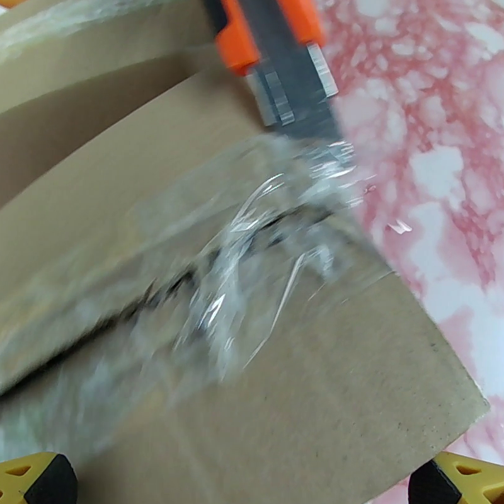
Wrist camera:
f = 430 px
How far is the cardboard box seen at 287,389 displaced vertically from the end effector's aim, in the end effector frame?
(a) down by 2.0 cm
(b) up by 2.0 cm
b
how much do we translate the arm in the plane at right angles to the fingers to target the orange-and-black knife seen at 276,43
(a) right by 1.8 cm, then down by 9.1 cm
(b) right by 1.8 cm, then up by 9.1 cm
b
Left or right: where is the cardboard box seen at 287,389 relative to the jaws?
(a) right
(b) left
a
